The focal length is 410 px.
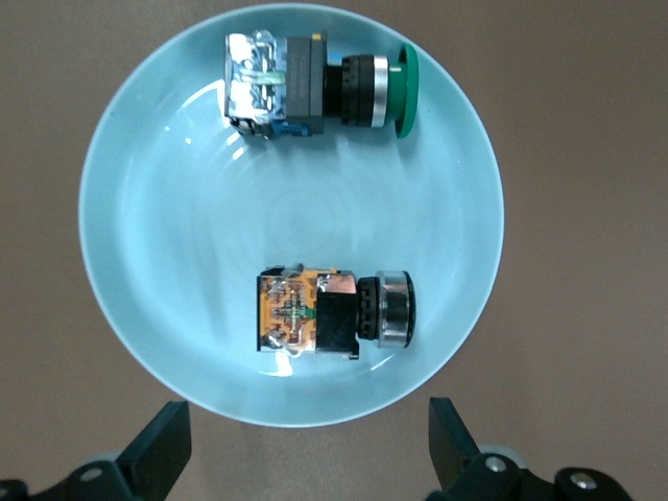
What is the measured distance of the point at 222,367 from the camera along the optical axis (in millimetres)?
190

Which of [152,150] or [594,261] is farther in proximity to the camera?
[594,261]

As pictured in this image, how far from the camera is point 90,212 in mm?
168

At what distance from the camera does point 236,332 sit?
7.58 inches

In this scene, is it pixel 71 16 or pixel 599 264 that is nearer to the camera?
pixel 71 16

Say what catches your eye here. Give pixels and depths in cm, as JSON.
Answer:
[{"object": "green switch", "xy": [314, 85], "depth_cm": 15.9}]

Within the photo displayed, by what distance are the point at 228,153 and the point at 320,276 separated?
72 mm

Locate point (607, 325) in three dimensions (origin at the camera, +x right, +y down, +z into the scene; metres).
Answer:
(0.141, 0.037, 0.209)

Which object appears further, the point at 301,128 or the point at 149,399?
the point at 149,399

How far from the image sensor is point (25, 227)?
18.4 centimetres

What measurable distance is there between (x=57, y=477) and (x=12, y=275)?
0.100 metres

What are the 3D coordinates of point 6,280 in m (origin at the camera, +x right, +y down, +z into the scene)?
(-0.153, 0.012, 0.185)

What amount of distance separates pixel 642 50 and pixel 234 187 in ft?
0.692

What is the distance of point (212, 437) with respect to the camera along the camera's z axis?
0.198 m

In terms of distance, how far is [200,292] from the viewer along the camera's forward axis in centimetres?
19.0

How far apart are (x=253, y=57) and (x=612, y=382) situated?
9.30 inches

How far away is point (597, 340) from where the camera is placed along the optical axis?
20.9 centimetres

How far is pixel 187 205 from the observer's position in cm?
18.6
